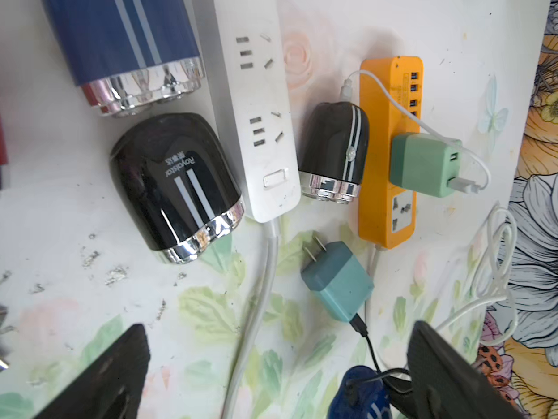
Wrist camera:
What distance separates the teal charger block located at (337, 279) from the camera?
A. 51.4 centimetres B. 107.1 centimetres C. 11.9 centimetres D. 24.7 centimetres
D. 24.7 centimetres
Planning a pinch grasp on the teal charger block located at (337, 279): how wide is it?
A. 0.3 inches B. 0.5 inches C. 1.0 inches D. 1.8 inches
D. 1.8 inches
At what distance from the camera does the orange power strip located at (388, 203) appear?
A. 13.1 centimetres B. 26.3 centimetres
B. 26.3 centimetres
